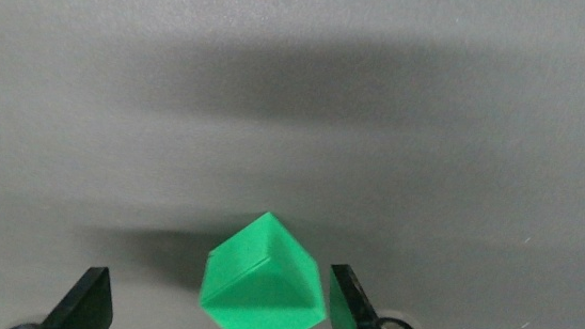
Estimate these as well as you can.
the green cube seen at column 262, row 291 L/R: Right
